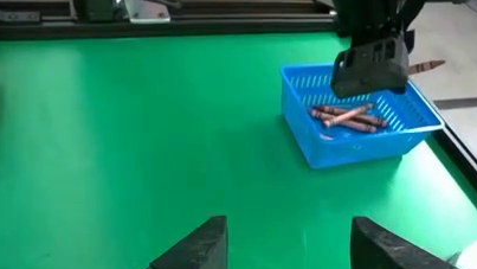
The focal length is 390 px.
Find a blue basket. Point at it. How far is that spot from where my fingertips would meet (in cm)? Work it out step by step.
Where the fingertips would meet: at (297, 238), depth ≈ 10.9 cm
Blue basket: at (335, 146), depth ≈ 36.6 cm
Forward = object depth − fingertip depth = 36.6 − 10.9 = 25.7 cm
Right of the fingertips ≈ 6.1 cm
Down from the fingertips ≈ -4.3 cm
Straight-line distance = √(forward² + right² + down²) = √(25.7² + 6.1² + (-4.3)²) = 26.8 cm
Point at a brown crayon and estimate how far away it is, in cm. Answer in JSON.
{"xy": [369, 120], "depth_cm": 45.7}
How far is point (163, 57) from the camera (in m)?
0.472
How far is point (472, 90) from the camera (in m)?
2.121
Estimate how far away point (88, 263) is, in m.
0.297
